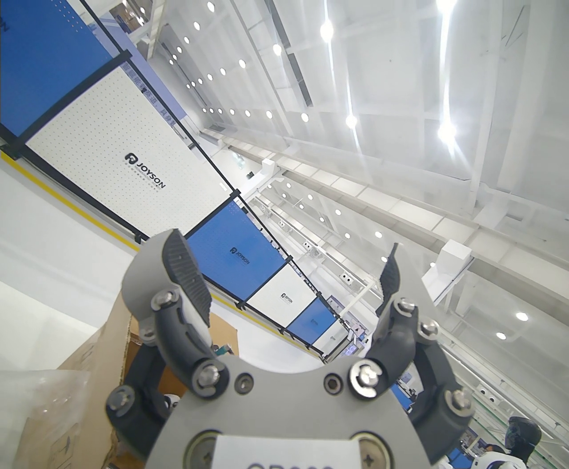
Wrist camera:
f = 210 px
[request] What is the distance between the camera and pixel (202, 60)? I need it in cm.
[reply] 1331.7 centimeters.
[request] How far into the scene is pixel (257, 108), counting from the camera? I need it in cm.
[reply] 1283.1 centimeters.
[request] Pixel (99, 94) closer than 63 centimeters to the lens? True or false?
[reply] False.
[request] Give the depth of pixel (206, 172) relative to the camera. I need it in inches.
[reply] 87.4 inches.
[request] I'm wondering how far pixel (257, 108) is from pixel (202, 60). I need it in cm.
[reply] 529.3 centimeters.
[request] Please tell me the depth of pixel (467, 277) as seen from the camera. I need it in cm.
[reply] 780.6 centimeters.
